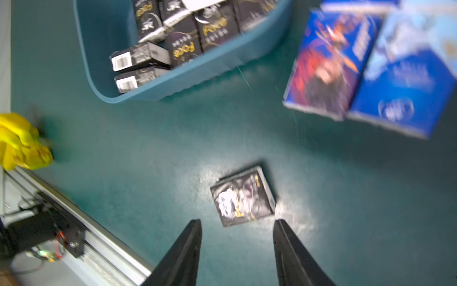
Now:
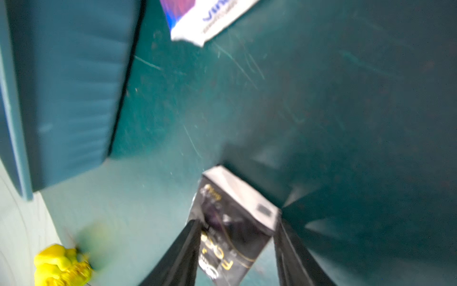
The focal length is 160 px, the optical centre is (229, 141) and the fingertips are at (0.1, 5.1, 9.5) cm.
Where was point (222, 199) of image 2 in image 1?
[260, 187]
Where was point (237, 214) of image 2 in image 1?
[263, 198]
